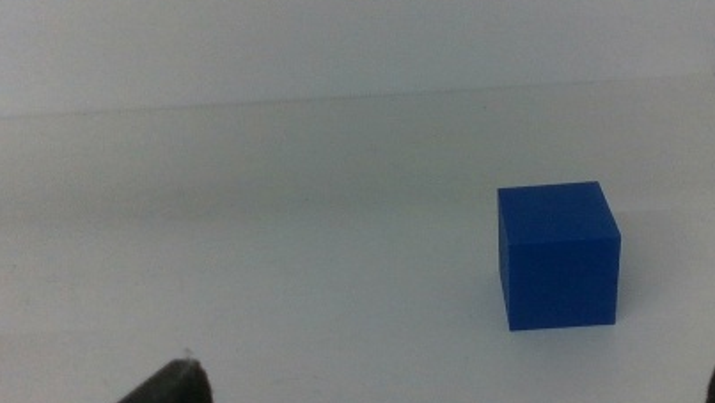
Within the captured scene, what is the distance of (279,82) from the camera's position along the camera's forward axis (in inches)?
25.12

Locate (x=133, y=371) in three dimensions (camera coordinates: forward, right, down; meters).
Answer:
(0.383, -0.105, 0.080)

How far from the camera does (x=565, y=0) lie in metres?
0.59

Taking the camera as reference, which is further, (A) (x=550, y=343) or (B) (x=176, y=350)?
(B) (x=176, y=350)

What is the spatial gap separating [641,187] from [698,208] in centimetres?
3.8

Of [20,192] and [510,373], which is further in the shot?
[20,192]

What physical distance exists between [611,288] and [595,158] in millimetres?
174

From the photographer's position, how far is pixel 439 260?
43.6cm

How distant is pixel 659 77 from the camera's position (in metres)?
0.62

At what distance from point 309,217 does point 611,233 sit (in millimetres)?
199

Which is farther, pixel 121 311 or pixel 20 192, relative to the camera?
pixel 20 192

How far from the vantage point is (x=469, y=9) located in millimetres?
598

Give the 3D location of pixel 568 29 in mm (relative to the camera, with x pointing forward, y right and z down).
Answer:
(599, 159, -130)

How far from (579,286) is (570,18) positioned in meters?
0.30

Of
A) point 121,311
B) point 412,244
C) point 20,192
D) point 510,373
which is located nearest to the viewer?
point 510,373

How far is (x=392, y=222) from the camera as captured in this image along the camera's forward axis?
475 millimetres

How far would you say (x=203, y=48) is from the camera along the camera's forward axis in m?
0.63

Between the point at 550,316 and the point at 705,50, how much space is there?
333mm

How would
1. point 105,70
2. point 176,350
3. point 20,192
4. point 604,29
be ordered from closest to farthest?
1. point 176,350
2. point 20,192
3. point 604,29
4. point 105,70

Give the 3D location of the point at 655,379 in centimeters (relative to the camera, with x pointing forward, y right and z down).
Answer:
(34.2, 13.0, 7.7)

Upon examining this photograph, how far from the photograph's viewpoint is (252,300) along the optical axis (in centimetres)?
42.1

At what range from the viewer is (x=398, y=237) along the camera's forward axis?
46.0 cm

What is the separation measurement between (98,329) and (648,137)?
14.43 inches
